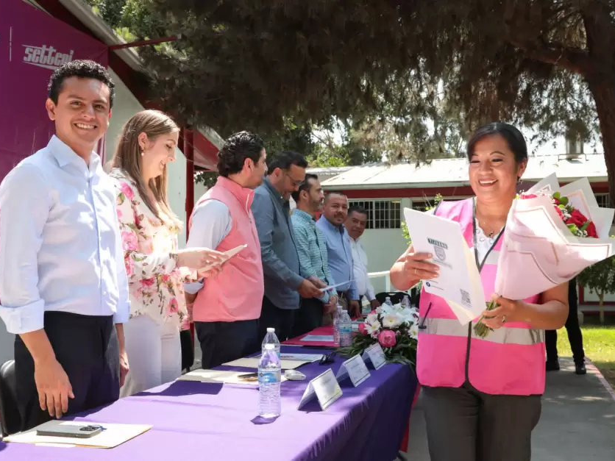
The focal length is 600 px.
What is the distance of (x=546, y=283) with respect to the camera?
156 cm

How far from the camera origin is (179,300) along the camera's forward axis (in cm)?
241

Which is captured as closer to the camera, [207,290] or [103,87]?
[103,87]

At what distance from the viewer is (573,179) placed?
12.7 meters

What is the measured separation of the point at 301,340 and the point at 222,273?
887mm

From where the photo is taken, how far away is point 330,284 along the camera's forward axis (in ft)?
14.5

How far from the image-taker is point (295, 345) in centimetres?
316

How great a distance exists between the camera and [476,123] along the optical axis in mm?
6459

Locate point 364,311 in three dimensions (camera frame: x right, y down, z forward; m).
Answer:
(0.57, 0.81, 5.98)

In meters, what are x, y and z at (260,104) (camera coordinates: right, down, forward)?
(-0.42, -1.13, 5.35)

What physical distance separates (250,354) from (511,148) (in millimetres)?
1598

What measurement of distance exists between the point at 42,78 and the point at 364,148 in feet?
15.0

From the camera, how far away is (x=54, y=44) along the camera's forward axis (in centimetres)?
426

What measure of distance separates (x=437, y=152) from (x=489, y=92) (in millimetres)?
1279

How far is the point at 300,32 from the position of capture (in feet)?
15.5

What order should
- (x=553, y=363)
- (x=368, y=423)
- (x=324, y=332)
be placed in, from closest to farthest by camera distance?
(x=368, y=423), (x=324, y=332), (x=553, y=363)

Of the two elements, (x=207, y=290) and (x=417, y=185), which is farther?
(x=417, y=185)

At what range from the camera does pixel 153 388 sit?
211 centimetres

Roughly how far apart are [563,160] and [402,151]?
9678mm

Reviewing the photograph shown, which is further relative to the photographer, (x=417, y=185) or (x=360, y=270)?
(x=417, y=185)

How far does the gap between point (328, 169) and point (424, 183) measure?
5.32 metres

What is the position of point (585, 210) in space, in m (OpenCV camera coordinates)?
(0.83, -0.06, 1.78)

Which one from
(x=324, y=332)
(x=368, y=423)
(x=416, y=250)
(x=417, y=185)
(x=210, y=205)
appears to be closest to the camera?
(x=416, y=250)
